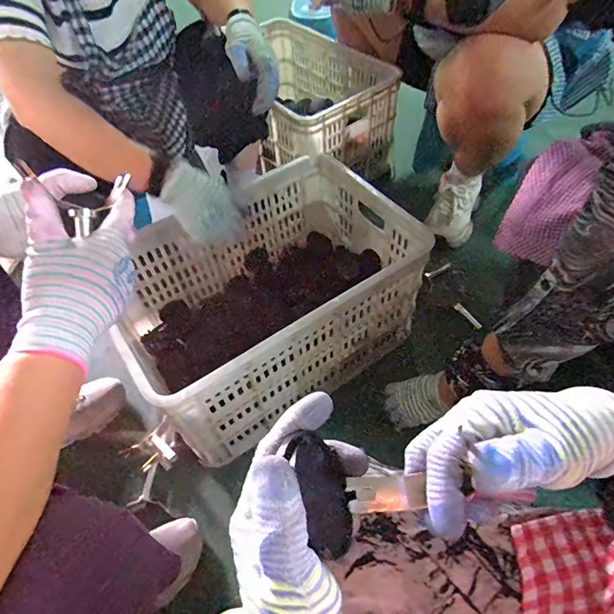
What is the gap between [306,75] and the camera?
4.820 ft

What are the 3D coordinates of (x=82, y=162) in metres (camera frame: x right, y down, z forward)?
(-0.350, -0.225, 0.683)

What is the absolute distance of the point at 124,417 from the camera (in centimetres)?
87.1

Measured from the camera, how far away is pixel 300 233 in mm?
1042

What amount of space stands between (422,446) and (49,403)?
0.972 ft

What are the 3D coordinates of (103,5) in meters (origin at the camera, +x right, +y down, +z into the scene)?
(-0.357, -0.529, 0.771)

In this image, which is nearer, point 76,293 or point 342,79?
point 76,293

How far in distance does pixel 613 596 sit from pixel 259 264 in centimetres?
84.4

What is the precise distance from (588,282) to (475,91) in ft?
2.105

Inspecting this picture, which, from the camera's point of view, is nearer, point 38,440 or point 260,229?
point 38,440

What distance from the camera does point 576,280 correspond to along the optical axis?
422mm

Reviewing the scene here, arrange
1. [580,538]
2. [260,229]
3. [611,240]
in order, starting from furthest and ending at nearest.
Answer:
[260,229], [611,240], [580,538]

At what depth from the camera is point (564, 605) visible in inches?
11.71

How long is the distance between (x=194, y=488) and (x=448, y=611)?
59.9cm

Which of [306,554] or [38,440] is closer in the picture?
[306,554]

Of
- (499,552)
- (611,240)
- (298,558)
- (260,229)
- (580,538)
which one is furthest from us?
(260,229)

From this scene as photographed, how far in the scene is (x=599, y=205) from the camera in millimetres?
374

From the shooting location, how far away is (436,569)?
27.6cm

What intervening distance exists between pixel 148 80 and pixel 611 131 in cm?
86.1

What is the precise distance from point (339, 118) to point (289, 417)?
994 millimetres

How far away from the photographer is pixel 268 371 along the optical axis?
69.7 cm

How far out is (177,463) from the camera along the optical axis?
778 mm

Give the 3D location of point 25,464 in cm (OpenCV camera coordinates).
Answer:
(-21.7, 12.2, 33.8)
